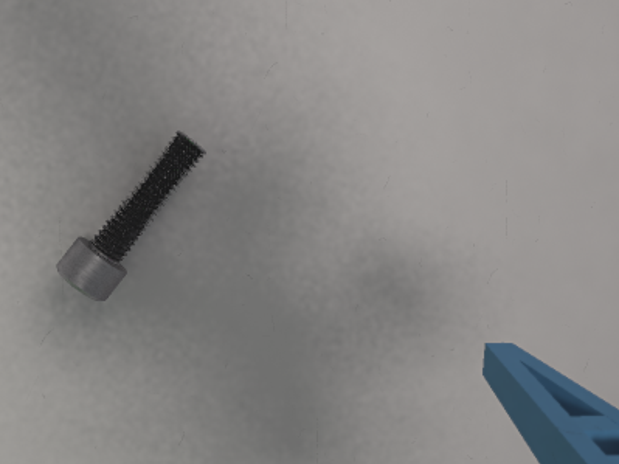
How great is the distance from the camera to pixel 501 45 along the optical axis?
382 millimetres

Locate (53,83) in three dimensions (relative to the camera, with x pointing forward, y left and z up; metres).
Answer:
(0.304, 0.132, 0.077)

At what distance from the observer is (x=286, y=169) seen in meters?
0.349

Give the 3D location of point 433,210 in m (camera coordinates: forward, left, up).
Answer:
(0.382, -0.074, 0.014)

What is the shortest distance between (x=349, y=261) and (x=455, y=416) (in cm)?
12.4

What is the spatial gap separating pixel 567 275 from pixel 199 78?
26.6 cm

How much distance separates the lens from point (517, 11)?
1.255ft

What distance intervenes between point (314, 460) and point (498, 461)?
0.412 feet

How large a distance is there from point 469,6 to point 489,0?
0.046 ft

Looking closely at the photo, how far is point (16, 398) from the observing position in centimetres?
31.8

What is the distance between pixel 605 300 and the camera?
0.430m

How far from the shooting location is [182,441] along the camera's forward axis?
35.0cm

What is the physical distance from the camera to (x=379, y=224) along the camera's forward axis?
1.219 feet

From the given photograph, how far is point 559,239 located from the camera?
1.353 ft
